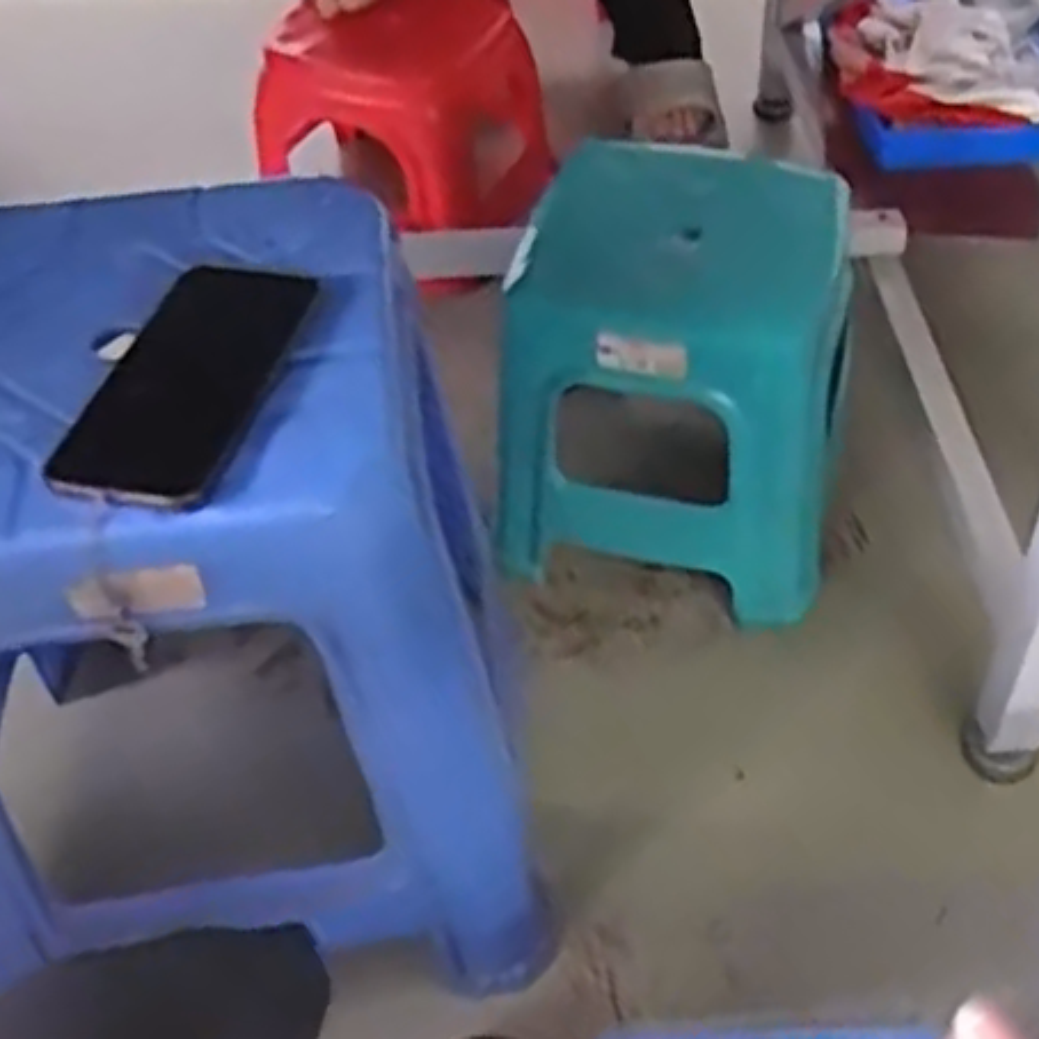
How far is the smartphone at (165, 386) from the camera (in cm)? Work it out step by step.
Opposite edges: (270, 271), (109, 501)
Physical span across the view ≈ 13.5 cm
Apparent span = √((270 - 109)² + (501 - 271)²) = 281 px
Focal length ≈ 1330 px
Depth = focal length × physical span / apparent span = 1330 × 13.5 / 281 = 63.9 cm
